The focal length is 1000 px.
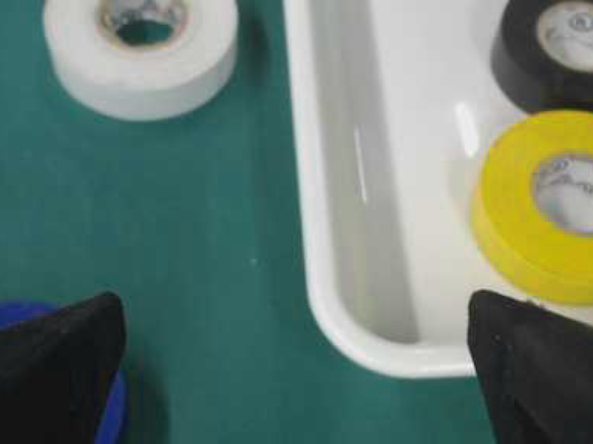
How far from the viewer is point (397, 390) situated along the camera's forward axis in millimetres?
343

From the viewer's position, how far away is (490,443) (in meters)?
0.334

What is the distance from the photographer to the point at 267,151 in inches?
15.52

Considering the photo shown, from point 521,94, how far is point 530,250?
0.263ft

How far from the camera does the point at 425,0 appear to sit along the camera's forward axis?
1.446 feet

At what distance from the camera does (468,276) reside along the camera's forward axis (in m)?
0.368

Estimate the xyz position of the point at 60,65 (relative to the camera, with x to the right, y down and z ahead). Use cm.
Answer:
(-9.2, -6.1, 39.5)

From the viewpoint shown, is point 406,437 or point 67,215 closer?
point 406,437

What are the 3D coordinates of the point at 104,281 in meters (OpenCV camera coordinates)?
(-0.069, 0.021, 0.359)

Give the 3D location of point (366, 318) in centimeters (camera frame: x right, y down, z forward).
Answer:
(2.5, 3.4, 35.4)

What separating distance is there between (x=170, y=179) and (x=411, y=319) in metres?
0.107

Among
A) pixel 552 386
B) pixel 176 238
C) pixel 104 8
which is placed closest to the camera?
pixel 552 386

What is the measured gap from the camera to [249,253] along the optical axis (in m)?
0.369

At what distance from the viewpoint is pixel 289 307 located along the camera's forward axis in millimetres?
358

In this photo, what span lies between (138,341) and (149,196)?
0.199 feet

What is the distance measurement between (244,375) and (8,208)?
0.362ft

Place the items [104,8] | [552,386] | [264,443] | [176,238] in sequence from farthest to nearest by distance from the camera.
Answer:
[104,8] → [176,238] → [264,443] → [552,386]

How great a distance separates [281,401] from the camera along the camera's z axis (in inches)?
13.30

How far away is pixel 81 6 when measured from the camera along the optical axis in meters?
0.404

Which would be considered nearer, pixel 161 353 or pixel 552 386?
pixel 552 386

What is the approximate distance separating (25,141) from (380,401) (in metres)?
0.170

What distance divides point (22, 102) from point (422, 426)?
7.92 inches
